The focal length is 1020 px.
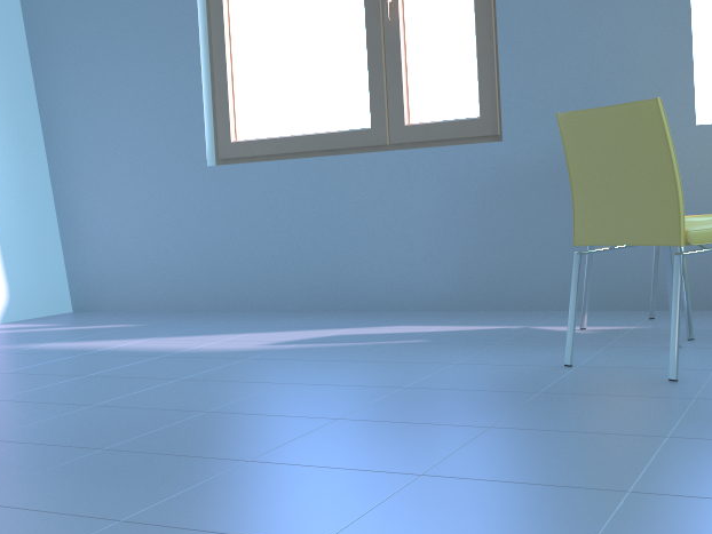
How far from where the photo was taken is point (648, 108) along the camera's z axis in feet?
8.34

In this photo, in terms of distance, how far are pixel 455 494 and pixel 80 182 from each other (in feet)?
13.2

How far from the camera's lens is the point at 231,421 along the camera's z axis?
2.32 m

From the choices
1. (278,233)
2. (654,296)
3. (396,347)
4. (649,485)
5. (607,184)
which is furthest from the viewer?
(278,233)

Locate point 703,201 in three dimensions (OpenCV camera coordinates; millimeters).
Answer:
(1323, -250, 3961)

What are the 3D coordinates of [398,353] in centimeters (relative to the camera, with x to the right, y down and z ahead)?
(13, 28, 325)

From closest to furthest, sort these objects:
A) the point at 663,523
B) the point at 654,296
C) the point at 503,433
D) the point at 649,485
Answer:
the point at 663,523 < the point at 649,485 < the point at 503,433 < the point at 654,296

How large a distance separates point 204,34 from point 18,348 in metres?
1.86

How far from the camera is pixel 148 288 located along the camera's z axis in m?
5.11

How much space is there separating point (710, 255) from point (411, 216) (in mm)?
1230

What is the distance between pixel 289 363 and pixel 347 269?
1.50 m

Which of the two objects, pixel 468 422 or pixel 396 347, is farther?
pixel 396 347

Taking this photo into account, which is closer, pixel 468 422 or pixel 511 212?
pixel 468 422

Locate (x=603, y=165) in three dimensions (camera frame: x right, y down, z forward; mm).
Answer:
(648, -268, 2702)

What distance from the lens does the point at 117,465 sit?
195 cm

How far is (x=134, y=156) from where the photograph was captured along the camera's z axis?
5.08 meters

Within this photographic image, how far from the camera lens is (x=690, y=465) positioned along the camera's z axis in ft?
5.83

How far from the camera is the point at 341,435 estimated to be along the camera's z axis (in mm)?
2129

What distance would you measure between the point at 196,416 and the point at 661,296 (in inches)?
90.5

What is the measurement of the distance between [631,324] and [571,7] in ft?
4.33

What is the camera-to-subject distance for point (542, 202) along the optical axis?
422 cm

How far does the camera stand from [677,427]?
207 cm

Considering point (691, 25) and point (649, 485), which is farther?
point (691, 25)
